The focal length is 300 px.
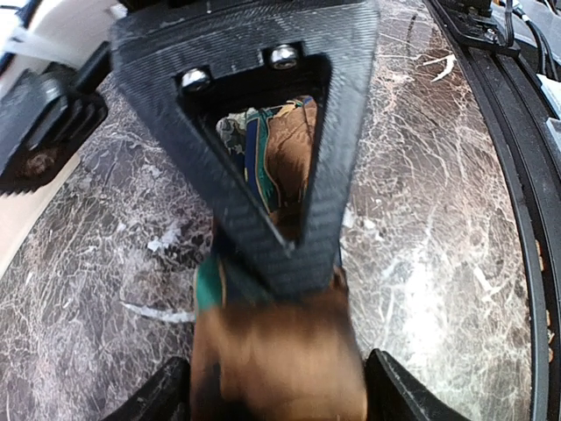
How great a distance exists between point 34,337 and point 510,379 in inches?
8.73

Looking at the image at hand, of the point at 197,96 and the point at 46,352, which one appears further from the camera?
the point at 46,352

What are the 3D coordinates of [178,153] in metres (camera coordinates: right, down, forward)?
(-0.022, -0.013, 0.066)

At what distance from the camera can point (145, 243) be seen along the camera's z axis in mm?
135

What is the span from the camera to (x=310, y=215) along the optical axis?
7.1 cm

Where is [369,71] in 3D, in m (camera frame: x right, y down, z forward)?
(0.021, -0.030, 0.058)

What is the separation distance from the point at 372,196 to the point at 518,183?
0.293 feet

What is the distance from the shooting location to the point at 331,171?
0.067 meters

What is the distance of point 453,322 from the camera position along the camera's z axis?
99mm

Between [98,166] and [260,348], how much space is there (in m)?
0.162

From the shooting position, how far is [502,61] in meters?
0.189

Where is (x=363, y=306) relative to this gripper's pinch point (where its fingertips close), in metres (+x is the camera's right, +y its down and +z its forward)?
(0.032, -0.017, 0.016)

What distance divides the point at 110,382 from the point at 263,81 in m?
0.128

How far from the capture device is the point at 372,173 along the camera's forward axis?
141 mm

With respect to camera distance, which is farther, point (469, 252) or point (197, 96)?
point (469, 252)

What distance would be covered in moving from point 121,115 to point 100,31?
13.2 cm

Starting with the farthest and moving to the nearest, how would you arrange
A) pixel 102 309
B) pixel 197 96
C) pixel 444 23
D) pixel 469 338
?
pixel 444 23 → pixel 102 309 → pixel 469 338 → pixel 197 96

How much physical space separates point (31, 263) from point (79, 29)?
0.138 meters

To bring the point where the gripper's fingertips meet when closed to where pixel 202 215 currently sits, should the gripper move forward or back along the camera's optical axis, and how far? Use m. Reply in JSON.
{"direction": "forward", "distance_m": 0.048}

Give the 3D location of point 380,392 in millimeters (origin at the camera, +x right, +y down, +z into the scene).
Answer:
(34, 56, 78)

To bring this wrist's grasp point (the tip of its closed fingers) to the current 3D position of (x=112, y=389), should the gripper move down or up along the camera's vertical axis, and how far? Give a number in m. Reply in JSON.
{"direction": "down", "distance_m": 0.021}

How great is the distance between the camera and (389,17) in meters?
0.238

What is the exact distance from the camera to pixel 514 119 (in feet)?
0.497

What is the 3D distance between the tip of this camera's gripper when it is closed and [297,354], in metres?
0.033

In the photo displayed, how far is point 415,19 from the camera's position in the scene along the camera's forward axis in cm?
23.5

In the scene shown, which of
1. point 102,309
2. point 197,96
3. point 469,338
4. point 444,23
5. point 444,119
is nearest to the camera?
point 197,96
